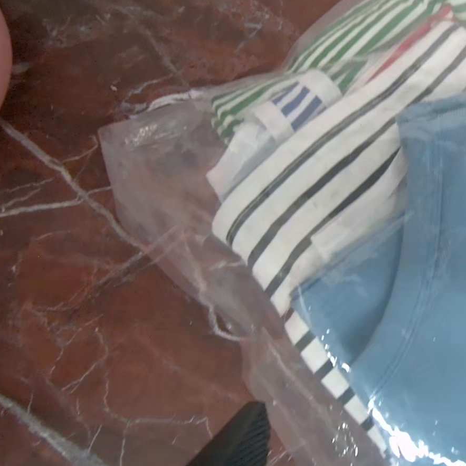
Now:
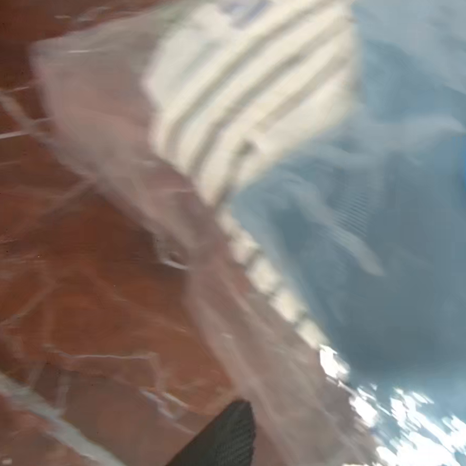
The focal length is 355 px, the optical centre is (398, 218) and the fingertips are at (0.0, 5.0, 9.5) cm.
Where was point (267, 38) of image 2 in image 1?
[322, 139]
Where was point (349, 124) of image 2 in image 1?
[400, 227]
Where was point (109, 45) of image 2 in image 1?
[170, 130]
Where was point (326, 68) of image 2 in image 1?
[376, 172]
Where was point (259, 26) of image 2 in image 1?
[313, 126]
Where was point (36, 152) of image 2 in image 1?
[90, 222]
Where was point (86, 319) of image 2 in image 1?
[142, 385]
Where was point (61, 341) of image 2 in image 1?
[118, 406]
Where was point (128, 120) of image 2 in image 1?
[185, 200]
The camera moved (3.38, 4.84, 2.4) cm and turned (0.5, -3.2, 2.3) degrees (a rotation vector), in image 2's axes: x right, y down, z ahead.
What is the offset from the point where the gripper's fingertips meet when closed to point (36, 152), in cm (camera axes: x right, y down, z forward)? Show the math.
In image 1: (90, 222)
Lens distortion: small
Corrected for the turn = (90, 222) rotated by (-0.5, 3.2, -2.3) degrees = (124, 236)
Shift in x = 124 - 36 = 88 px
Pixels from centre = 124 - 398 = -274 px
Depth = (focal length · move right - pixels from centre · move ahead) / shift = (355 · 3.38 - (-274) · 2.4) / 88 = (1199.9 - (-657.6)) / 88 = 1857.5 / 88 = 21.1 cm
Right of the camera ≈ -21.6 cm
Down from the camera ≈ -3.7 cm
Offset = (right, down, depth) - fingertips = (-21.6, -3.7, 21.1) - (0.0, 5.0, 9.5) = (-21.6, -8.7, 11.6) cm
Is that point where the fingertips would close? no
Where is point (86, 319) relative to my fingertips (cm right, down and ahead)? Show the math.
In image 1: (142, 385)
Lens distortion: small
Corrected for the turn = (142, 385) rotated by (-0.5, 3.2, -2.3) degrees = (177, 392)
Shift in x = 177 - 86 = 91 px
Pixels from centre = 177 - 398 = -221 px
Depth = (focal length · move right - pixels from centre · move ahead) / shift = (355 · 3.38 - (-221) · 2.4) / 91 = (1199.9 - (-530.4)) / 91 = 1730.3 / 91 = 19.0 cm
Right of the camera ≈ -16.7 cm
Down from the camera ≈ 5.1 cm
Offset = (right, down, depth) - fingertips = (-16.7, 5.1, 19.0) - (0.0, 5.0, 9.5) = (-16.7, 0.1, 9.5) cm
Is that point where the fingertips would close? no
